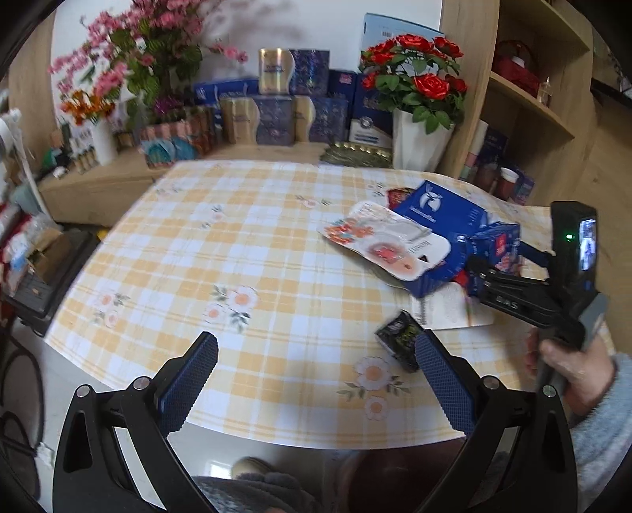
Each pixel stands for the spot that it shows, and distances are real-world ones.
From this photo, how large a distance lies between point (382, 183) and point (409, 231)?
26.6 centimetres

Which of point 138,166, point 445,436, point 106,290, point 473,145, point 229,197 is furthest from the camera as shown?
point 138,166

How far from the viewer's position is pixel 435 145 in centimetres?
52.9

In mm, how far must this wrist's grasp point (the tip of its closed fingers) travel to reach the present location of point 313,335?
137

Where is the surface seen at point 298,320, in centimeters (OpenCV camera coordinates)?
(-1.8, 6.6, 27.1)

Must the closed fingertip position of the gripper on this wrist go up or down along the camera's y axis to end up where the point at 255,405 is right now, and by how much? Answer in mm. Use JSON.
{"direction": "down", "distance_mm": 103}

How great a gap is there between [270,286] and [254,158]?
0.488 m

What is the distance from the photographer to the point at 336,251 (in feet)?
1.158

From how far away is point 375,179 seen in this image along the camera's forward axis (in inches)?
20.89

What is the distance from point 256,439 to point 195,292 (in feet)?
0.632

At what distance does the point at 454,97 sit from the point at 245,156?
1.963 feet

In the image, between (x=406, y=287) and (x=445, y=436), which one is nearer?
(x=445, y=436)

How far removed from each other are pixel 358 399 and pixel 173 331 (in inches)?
8.57

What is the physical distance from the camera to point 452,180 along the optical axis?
566 millimetres

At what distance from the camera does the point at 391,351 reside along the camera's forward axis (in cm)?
23.6

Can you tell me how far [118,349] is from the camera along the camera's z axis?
0.211 metres

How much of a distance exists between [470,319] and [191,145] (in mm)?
749

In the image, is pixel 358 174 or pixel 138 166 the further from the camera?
pixel 138 166

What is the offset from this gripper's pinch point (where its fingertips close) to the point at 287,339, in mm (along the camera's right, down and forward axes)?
(-29, 49, 123)

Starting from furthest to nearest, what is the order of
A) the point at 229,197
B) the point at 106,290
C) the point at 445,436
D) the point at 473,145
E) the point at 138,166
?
the point at 138,166 > the point at 473,145 > the point at 229,197 > the point at 106,290 > the point at 445,436

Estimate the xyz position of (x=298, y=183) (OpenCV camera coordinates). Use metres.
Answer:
(-0.033, -0.162, 0.484)

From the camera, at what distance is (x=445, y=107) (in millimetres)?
437

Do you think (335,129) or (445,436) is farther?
(335,129)

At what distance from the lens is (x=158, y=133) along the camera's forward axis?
52.5cm

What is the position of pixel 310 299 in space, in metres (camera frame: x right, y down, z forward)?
(-0.005, 0.045, 0.292)

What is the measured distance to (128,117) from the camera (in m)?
0.642

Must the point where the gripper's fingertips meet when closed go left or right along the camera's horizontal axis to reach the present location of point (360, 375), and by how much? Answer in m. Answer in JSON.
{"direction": "right", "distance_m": 0.049}
